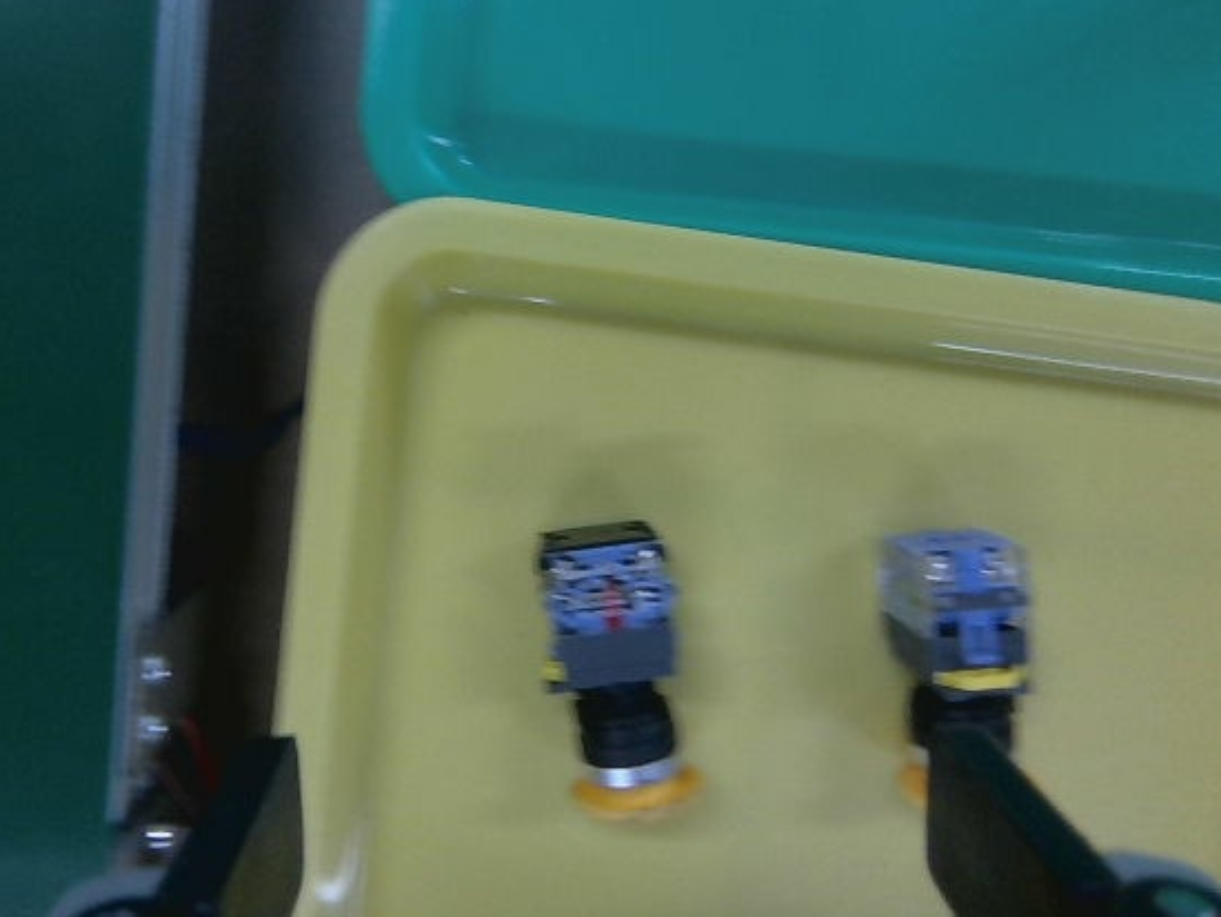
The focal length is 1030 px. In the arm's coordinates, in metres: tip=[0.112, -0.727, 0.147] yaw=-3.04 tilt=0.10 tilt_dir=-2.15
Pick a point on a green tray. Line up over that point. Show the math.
Green tray: pixel (964, 61)
Where the gripper would land: (551, 593)
Gap right in the picture ≈ 0.126 m
Gap up in the picture ≈ 0.149 m
Picture right, in the arm's axes = (cos(yaw), sin(yaw)) = (cos(-3.04), sin(-3.04)) = (-0.995, -0.101)
Picture up, in the arm's axes = (-sin(yaw), cos(yaw)) = (0.101, -0.995)
Move = gap right × picture right + gap up × picture up = 0.126 × (-0.995, -0.101) + 0.149 × (0.101, -0.995) = (-0.110, -0.161) m
Target = tip + move = (0.112, -0.727) + (-0.110, -0.161) = (0.002, -0.888) m
Length of the move = √((-0.110)² + (-0.161)²) = 0.195 m
Lined up to begin with (within 0.02 m)? 0.195 ≥ 0.02, so no
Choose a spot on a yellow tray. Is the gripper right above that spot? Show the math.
Yellow tray: pixel (531, 371)
Where the gripper would land: (551, 593)
Gap right in the picture ≈ -0.003 m
Gap up in the picture ≈ 0.060 m
Picture right, in the arm's axes = (cos(yaw), sin(yaw)) = (cos(-3.04), sin(-3.04)) = (-0.995, -0.101)
Picture up, in the arm's axes = (-sin(yaw), cos(yaw)) = (0.101, -0.995)
Move = gap right × picture right + gap up × picture up = -0.003 × (-0.995, -0.101) + 0.060 × (0.101, -0.995) = (0.009, -0.059) m
Target = tip + move = (0.112, -0.727) + (0.009, -0.059) = (0.121, -0.786) m
Length of the move = √(0.009² + (-0.059)²) = 0.060 m
Lined up (within 0.02 m)? 0.060 ≥ 0.02, so no
